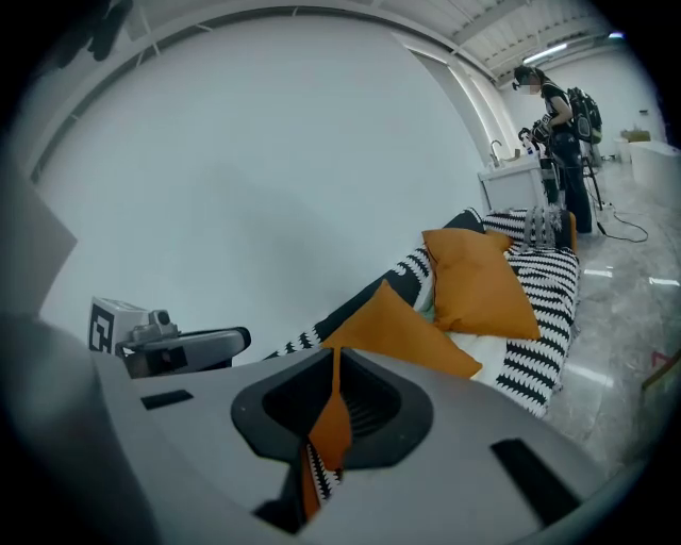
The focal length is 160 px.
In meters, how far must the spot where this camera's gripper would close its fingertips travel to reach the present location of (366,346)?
0.363

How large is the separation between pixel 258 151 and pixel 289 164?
137 millimetres

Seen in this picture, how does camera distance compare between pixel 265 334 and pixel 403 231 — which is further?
pixel 403 231

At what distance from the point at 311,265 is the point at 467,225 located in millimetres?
947

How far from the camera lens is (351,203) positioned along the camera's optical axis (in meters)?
0.642

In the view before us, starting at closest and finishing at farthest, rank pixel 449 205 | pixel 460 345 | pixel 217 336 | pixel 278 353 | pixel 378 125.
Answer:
pixel 217 336 < pixel 460 345 < pixel 278 353 < pixel 378 125 < pixel 449 205

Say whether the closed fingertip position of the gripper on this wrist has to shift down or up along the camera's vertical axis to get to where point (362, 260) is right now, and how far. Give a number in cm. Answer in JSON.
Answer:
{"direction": "up", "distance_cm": 9.2}

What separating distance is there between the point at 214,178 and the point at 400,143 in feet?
2.935

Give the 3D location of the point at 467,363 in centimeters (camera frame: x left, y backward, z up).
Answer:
(-33.0, -32.1, -24.6)

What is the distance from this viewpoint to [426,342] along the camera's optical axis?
0.386 metres

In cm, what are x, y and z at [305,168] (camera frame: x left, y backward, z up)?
(13.9, -56.7, 39.8)

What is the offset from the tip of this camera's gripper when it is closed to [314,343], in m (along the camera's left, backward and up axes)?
(0.095, -0.469, -0.227)

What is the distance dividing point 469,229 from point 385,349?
2.966ft

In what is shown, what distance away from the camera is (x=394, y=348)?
395 mm

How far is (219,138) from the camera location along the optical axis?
433mm

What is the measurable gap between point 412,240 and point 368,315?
491 mm

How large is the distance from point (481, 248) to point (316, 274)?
649 mm

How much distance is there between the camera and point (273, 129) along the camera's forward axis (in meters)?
0.503

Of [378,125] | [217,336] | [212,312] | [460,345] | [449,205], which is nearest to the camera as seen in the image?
[217,336]

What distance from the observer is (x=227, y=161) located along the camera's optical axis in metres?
0.459

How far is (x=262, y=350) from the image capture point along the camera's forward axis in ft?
1.827

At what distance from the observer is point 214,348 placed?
0.382 ft

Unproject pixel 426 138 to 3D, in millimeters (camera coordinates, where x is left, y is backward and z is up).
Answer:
(-530, -771, 815)

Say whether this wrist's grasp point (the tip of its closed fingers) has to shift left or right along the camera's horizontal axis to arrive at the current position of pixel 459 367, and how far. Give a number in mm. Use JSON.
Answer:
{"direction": "right", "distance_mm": 310}

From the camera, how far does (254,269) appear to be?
53.0cm

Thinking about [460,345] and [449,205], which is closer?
[460,345]

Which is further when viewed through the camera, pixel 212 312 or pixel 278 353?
pixel 278 353
